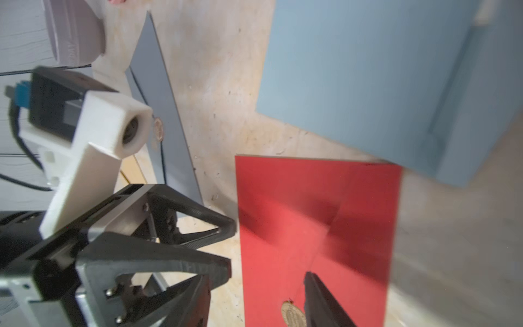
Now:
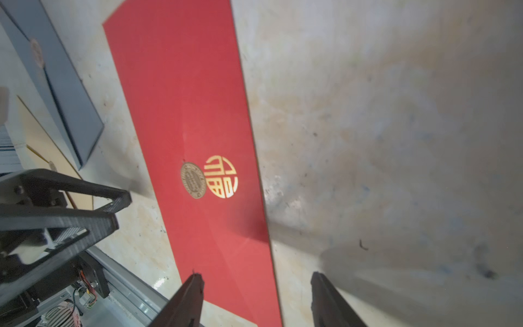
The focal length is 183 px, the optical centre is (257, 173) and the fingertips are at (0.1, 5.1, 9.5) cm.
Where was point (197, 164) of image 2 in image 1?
[305, 315]
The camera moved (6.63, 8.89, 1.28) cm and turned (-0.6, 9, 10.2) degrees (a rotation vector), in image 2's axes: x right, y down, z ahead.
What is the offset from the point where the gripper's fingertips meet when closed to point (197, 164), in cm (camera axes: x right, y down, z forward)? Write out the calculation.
In image 1: (305, 315)
Lens distortion: small, but non-square pixels can throw off triangulation
Depth by eye ≈ 12.1 cm
Right of the camera = (x − centre x) × depth ÷ focal length = (197 − 257) × 12.1 ÷ 183 = -4.0 cm
Down from the camera = (y − centre y) × depth ÷ focal length = (164 − 173) × 12.1 ÷ 183 = -0.6 cm
From the fingertips = (right, down, depth) − fingertips = (-4.0, -0.6, 12.1) − (0.1, 5.1, 9.5) = (-4.1, -5.7, 2.6) cm
Would the fingertips close on that exact spot? no
